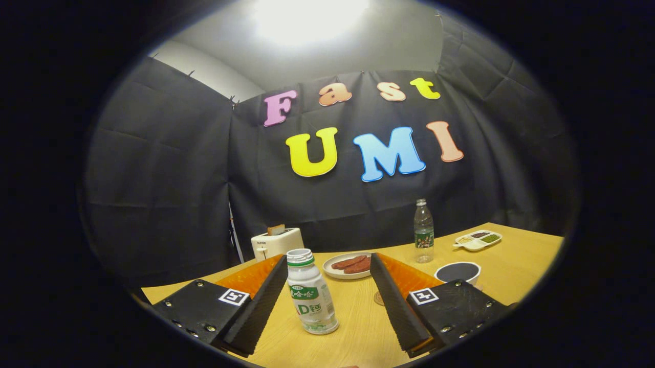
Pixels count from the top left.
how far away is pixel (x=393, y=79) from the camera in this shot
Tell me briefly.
85.3 centimeters or so.
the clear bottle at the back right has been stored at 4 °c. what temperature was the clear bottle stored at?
it was stored at 4 °c.
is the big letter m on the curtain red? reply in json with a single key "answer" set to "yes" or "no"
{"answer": "no"}
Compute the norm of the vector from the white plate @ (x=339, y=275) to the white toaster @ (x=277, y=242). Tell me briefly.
Straight line: 23.1 centimeters.
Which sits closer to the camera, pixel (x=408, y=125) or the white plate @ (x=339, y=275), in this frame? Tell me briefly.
the white plate @ (x=339, y=275)
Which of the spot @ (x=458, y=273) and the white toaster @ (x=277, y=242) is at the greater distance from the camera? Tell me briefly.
The white toaster, I'd say.
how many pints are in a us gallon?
there are 8 pints in a us gallon.
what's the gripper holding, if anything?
white and green bottle between the jaws, can't tell if it's gripped
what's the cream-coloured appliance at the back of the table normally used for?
toasting bread
